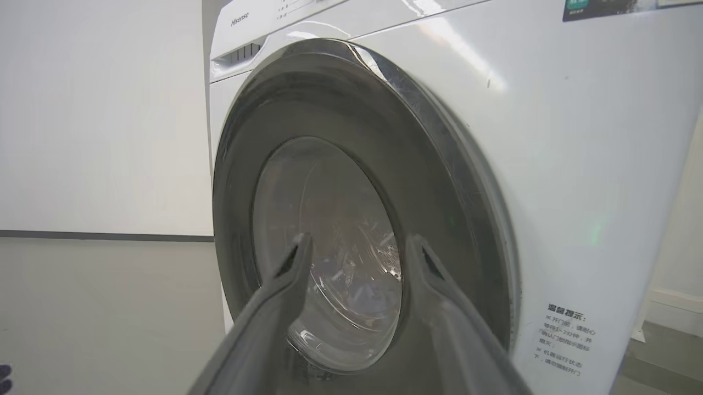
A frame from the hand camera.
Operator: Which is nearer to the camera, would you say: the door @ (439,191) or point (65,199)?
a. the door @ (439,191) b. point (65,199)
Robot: a
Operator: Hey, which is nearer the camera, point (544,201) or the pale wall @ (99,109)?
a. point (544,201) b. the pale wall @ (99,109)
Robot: a
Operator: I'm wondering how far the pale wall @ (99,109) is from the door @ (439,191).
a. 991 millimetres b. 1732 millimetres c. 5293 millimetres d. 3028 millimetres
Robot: b
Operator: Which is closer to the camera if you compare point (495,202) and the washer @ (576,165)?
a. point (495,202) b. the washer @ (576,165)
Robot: b
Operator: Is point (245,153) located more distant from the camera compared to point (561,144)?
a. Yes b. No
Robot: a
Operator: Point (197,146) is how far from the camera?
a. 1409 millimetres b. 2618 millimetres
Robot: a
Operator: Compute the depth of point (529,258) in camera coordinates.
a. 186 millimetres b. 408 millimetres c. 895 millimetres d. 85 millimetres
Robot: a
